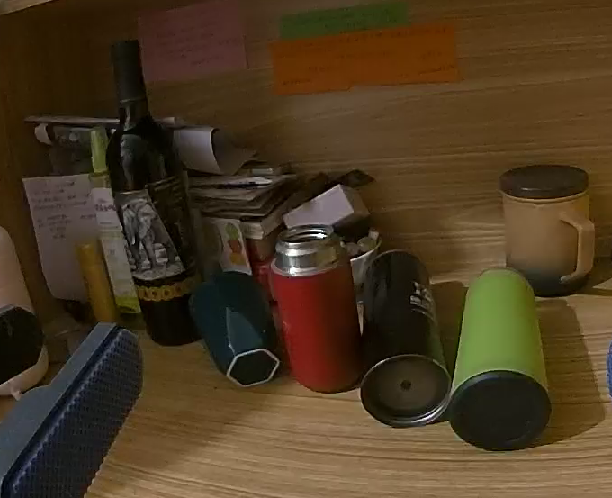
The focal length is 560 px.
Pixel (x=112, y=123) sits 537 mm from the camera.
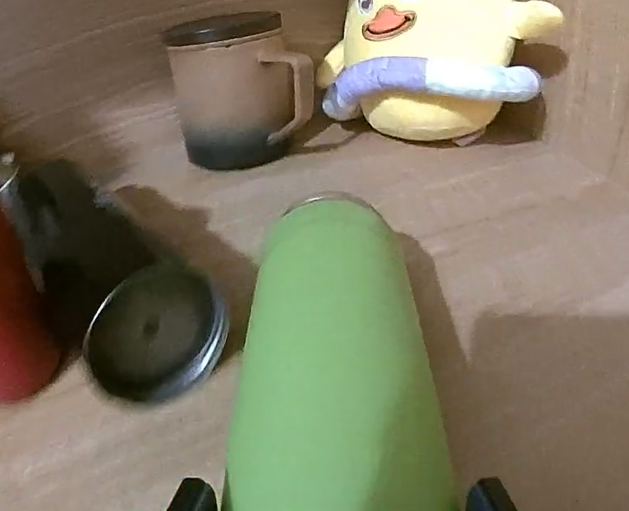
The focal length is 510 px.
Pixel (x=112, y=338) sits 177 mm from the camera.
